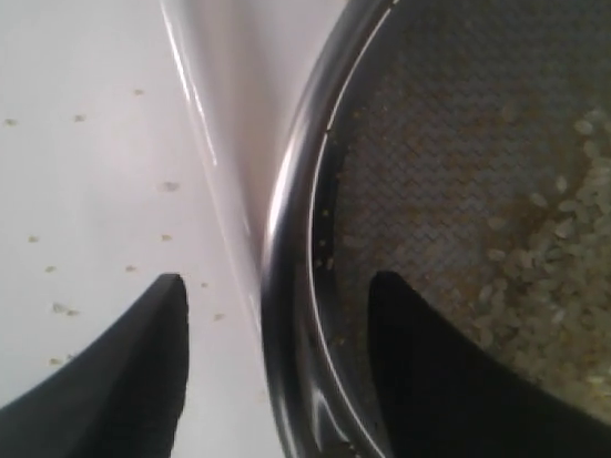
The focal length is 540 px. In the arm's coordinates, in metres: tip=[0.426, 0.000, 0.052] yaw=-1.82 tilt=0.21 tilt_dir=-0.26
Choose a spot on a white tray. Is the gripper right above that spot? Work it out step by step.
White tray: at (210, 48)
Spot straight below the gripper: (275, 286)
Error right in the picture ~ -0.017 m
Error up in the picture ~ 0.060 m
Picture right, in the arm's axes = (cos(yaw), sin(yaw)) = (cos(-1.82), sin(-1.82)) = (-0.247, -0.969)
Picture up, in the arm's axes = (-sin(yaw), cos(yaw)) = (0.969, -0.247)
Move = error right * picture right + error up * picture up = -0.017 * (-0.247, -0.969) + 0.060 * (0.969, -0.247) = (0.062, 0.002) m
New position = tip + move = (0.426, 0.000) + (0.062, 0.002) = (0.488, 0.002) m
Length of the move = sqrt(0.062**2 + 0.002**2) = 0.062 m
Lined up (within 0.02 m)? 0.062 >= 0.02, so no
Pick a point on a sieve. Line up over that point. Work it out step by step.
Sieve: at (298, 213)
Spot straight below the gripper: (275, 286)
Error right in the picture ~ 0.006 m
Error up in the picture ~ 0.018 m
Picture right, in the arm's axes = (cos(yaw), sin(yaw)) = (cos(-1.82), sin(-1.82)) = (-0.247, -0.969)
Picture up, in the arm's axes = (-sin(yaw), cos(yaw)) = (0.969, -0.247)
Move = error right * picture right + error up * picture up = 0.006 * (-0.247, -0.969) + 0.018 * (0.969, -0.247) = (0.016, -0.010) m
New position = tip + move = (0.426, 0.000) + (0.016, -0.010) = (0.442, -0.010) m
Length of the move = sqrt(0.016**2 + (-0.010)**2) = 0.019 m
Already lined up (within 0.02 m)? 0.019 < 0.02, so yes
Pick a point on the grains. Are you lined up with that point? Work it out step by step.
Grains: at (576, 260)
Spot straight below the gripper: (275, 286)
Error right in the picture ~ 0.076 m
Error up in the picture ~ 0.006 m
Picture right, in the arm's axes = (cos(yaw), sin(yaw)) = (cos(-1.82), sin(-1.82)) = (-0.247, -0.969)
Picture up, in the arm's axes = (-sin(yaw), cos(yaw)) = (0.969, -0.247)
Move = error right * picture right + error up * picture up = 0.076 * (-0.247, -0.969) + 0.006 * (0.969, -0.247) = (-0.013, -0.075) m
New position = tip + move = (0.426, 0.000) + (-0.013, -0.075) = (0.413, -0.075) m
Length of the move = sqrt((-0.013)**2 + (-0.075)**2) = 0.076 m
Lined up (within 0.02 m)? 0.076 >= 0.02, so no
